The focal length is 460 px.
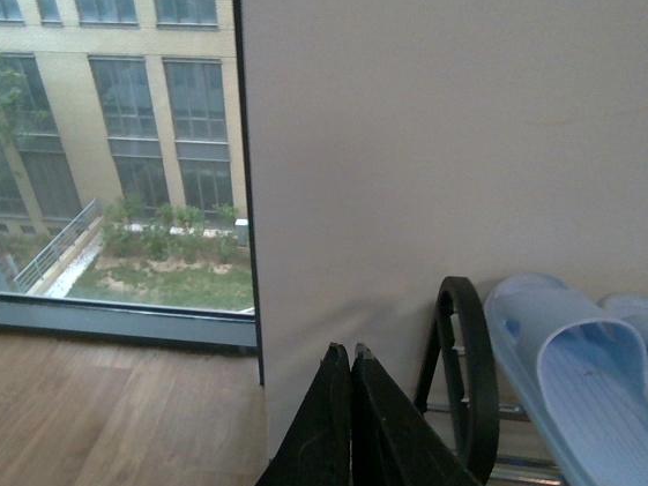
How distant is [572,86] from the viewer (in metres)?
0.36

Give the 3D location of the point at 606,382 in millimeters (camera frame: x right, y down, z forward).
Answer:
(220, 109, 360)

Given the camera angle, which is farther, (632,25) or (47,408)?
(47,408)

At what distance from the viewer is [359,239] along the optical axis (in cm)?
44.9

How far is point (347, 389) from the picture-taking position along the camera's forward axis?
81mm

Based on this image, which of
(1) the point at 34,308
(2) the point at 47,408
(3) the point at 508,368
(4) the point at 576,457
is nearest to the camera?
(4) the point at 576,457

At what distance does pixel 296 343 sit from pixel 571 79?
0.37 metres

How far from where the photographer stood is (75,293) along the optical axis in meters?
1.06

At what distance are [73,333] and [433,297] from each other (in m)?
0.91

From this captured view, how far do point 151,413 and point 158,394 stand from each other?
0.05 meters

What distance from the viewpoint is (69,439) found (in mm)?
819

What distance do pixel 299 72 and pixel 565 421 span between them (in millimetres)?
325

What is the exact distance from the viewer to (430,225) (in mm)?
434

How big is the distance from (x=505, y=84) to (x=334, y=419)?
0.36 metres

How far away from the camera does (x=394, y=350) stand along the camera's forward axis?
0.52 m

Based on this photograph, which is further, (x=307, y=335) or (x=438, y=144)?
(x=307, y=335)

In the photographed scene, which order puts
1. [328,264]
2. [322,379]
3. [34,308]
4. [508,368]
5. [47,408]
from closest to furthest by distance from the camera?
1. [322,379]
2. [508,368]
3. [328,264]
4. [47,408]
5. [34,308]

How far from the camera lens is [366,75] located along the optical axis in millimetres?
367

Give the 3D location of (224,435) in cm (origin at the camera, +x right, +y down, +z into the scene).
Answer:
(-18.6, 36.2, 84.3)

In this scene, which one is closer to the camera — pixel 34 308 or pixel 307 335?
pixel 307 335

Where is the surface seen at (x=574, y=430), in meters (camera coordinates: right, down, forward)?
(0.173, 0.129, 0.317)

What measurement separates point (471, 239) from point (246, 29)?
0.27 meters

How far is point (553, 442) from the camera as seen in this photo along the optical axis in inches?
12.23
